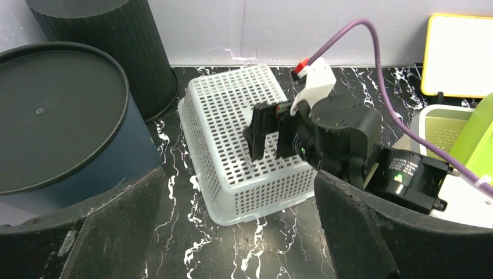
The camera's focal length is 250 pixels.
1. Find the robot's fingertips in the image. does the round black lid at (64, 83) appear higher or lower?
higher
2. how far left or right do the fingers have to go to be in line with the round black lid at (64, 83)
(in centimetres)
24.5 left
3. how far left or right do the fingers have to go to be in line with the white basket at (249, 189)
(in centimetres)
1.3 right
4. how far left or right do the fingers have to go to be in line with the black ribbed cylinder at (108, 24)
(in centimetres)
21.8 left
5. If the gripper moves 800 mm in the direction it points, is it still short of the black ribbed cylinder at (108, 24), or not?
no
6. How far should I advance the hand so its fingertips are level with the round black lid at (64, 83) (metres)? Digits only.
0.199
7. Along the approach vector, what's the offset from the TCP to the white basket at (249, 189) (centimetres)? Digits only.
13.0
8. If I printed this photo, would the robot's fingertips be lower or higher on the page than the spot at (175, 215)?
higher
